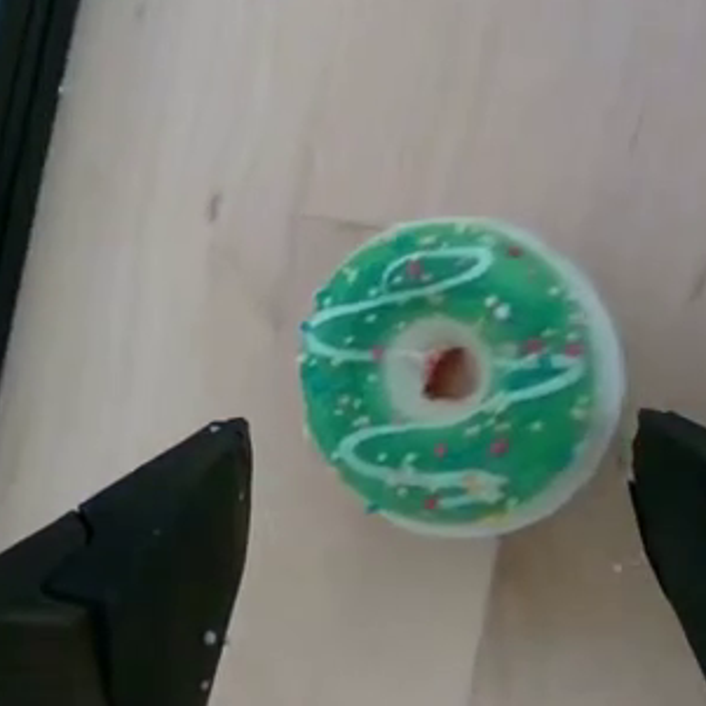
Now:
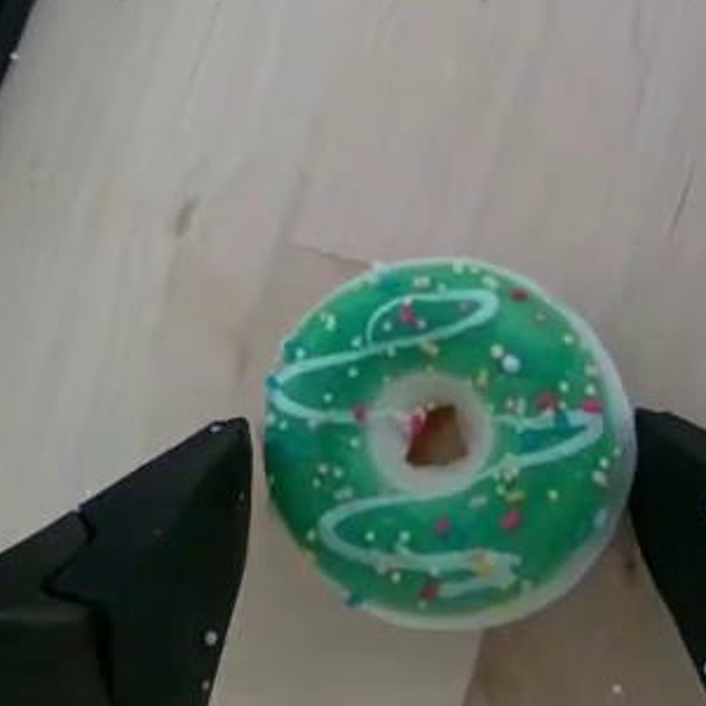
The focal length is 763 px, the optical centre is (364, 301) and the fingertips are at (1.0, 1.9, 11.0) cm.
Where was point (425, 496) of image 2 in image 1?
[430, 424]
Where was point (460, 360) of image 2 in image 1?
[461, 308]
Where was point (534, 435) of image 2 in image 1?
[521, 375]
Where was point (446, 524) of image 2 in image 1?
[445, 448]
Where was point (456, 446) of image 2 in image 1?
[467, 381]
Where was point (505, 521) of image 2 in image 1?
[494, 448]
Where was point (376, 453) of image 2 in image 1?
[391, 387]
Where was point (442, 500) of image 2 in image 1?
[443, 429]
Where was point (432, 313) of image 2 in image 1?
[436, 267]
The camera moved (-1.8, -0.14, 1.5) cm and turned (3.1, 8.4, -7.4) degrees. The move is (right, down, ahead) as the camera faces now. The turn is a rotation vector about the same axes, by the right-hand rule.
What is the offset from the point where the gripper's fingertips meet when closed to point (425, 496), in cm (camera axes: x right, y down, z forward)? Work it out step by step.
Match in image 1: (430, 424)
Lens distortion: small
With the camera's turn undone = (430, 424) rotated by (-3.1, -8.4, 7.4) degrees = (299, 467)
Parallax in x = 299 - 425 = -126 px
Pixels from centre = 299 - 364 = -65 px
Depth = (focal length * move right - pixels from centre * move ahead) / parallax = (763 * (-1.8) - (-65) * 1.5) / (-126) = (-1373.4 - (-97.5)) / (-126) = -1275.9 / (-126) = 10.1 cm
Right of the camera = (x - centre x) * depth / focal length = (425 - 364) * 10.1 / 763 = 0.8 cm
Down from the camera = (y - centre y) * depth / focal length = (496 - 301) * 10.1 / 763 = 2.6 cm
From the fingertips = (right, down, depth) - fingertips = (0.8, 2.6, 10.1) - (1.0, 1.9, 11.0) = (-0.2, 0.7, -0.9) cm
Would the fingertips close on that exact spot? yes
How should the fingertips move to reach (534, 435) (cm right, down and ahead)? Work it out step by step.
Match in image 1: (521, 375)
Lens distortion: small
With the camera's turn undone = (521, 375) rotated by (-3.1, -8.4, 7.4) degrees = (395, 427)
Parallax in x = 395 - 534 = -139 px
Pixels from centre = 395 - 364 = 31 px
Depth = (focal length * move right - pixels from centre * move ahead) / parallax = (763 * (-1.8) - 31 * 1.5) / (-139) = (-1373.4 - 46.5) / (-139) = -1419.9 / (-139) = 10.2 cm
Right of the camera = (x - centre x) * depth / focal length = (534 - 364) * 10.2 / 763 = 2.3 cm
Down from the camera = (y - centre y) * depth / focal length = (435 - 301) * 10.2 / 763 = 1.8 cm
From the fingertips = (right, down, depth) - fingertips = (2.3, 1.8, 10.2) - (1.0, 1.9, 11.0) = (1.3, -0.1, -0.8) cm
Would the fingertips close on that exact spot? yes
